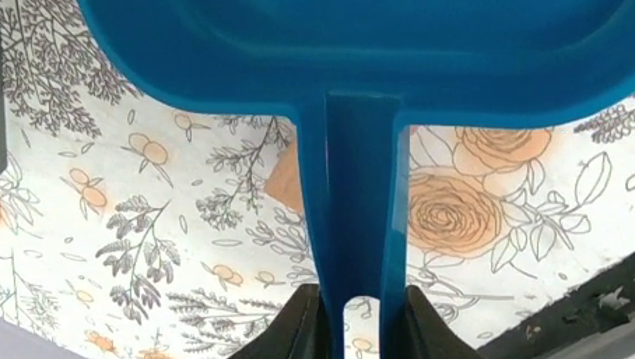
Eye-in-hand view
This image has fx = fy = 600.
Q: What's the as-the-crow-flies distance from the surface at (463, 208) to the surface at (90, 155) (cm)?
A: Around 14.0 centimetres
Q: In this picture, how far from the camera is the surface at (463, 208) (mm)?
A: Around 192 millimetres
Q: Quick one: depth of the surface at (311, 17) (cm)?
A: Around 13.2 centimetres
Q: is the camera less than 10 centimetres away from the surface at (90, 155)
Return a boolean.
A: False
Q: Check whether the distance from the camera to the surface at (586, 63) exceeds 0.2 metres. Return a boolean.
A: False
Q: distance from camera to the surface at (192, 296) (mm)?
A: Around 285 millimetres
